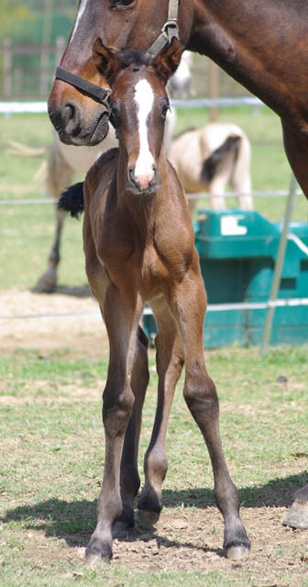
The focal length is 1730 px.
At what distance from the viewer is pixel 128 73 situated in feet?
20.4

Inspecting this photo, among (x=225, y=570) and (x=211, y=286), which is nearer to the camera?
(x=225, y=570)

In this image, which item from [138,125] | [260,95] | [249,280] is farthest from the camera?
[249,280]

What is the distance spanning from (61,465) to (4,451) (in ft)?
1.79

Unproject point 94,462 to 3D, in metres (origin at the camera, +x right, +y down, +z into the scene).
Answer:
(-0.31, 0.88, 8.94)

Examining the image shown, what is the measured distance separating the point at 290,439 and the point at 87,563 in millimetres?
3382

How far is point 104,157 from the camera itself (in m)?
7.99

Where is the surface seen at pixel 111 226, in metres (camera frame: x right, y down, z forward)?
(-0.17, -0.27, 6.83)

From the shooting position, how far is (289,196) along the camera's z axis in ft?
43.4

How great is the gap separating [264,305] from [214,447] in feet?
21.4

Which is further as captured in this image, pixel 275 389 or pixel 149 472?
pixel 275 389

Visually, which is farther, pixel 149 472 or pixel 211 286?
pixel 211 286

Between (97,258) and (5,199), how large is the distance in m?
19.9

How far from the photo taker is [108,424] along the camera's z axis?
6820mm

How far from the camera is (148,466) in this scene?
7316 millimetres

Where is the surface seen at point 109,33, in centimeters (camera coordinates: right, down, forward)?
(-18, -104, 688)

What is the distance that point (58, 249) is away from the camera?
18.4 meters

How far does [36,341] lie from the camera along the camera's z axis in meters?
14.4

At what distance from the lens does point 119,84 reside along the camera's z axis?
6203 mm

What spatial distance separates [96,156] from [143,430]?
478 centimetres

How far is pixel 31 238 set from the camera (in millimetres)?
23406

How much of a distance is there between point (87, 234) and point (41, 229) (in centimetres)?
1686

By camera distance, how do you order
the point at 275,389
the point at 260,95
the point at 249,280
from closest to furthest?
1. the point at 260,95
2. the point at 275,389
3. the point at 249,280
